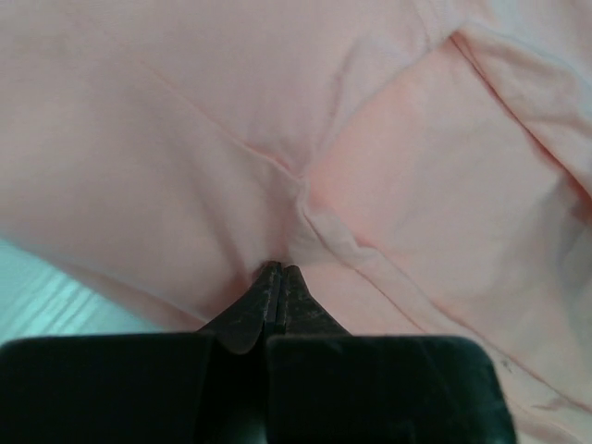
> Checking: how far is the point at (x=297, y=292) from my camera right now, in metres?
0.10 m
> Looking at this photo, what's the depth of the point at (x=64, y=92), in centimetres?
12 cm
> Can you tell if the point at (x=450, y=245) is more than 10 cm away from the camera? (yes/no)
yes
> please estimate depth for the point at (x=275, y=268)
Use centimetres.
13 cm
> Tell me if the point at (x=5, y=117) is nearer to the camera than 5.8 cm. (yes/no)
no
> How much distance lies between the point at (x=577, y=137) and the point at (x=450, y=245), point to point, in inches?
4 in
